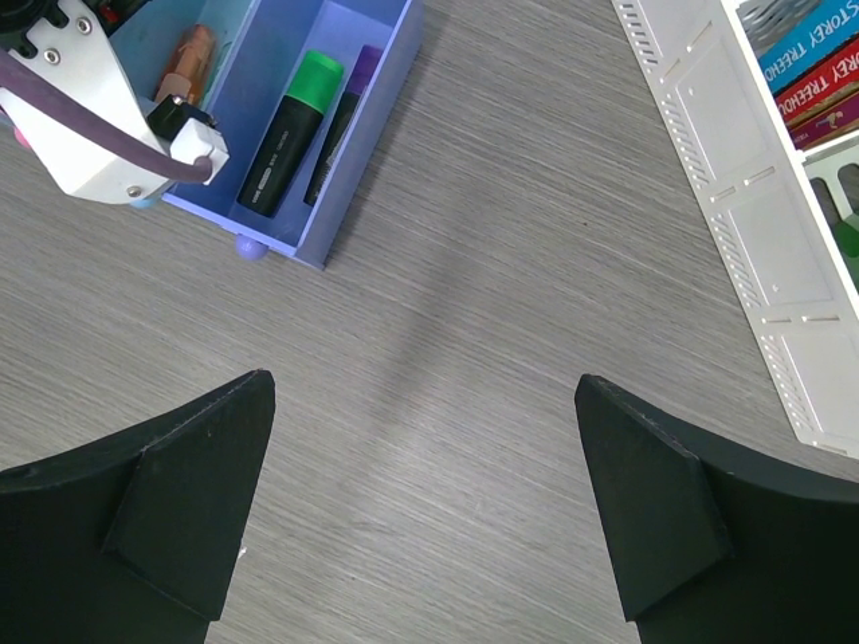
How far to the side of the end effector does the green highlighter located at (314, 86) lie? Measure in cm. Left by 7.0 cm.
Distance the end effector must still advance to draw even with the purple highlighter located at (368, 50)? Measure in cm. 25.4 cm.
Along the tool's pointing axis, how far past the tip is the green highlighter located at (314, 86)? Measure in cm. 23.4 cm.
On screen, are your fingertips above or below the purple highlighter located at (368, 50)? Below.
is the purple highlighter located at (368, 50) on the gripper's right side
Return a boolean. False
